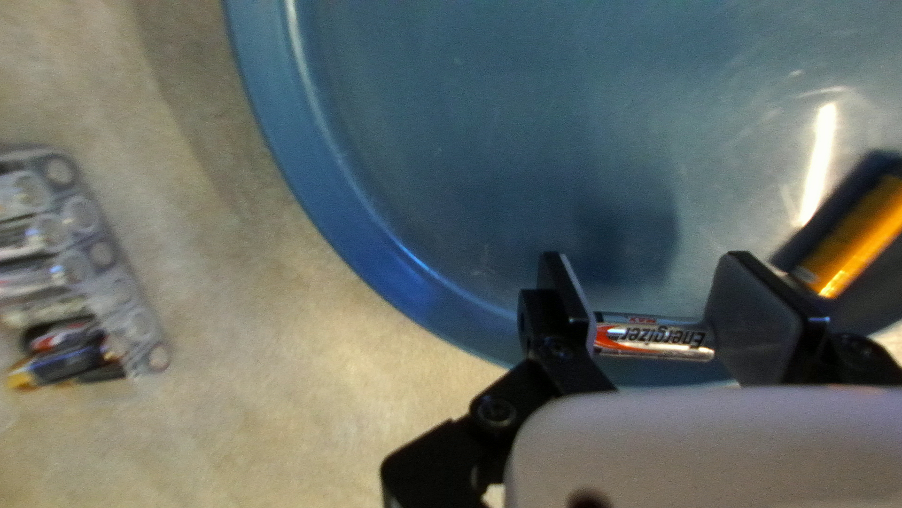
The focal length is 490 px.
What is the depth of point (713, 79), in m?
0.15
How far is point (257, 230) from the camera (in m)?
0.19
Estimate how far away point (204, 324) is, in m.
0.21
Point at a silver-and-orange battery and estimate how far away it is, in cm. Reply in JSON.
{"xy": [634, 336], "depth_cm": 15.5}
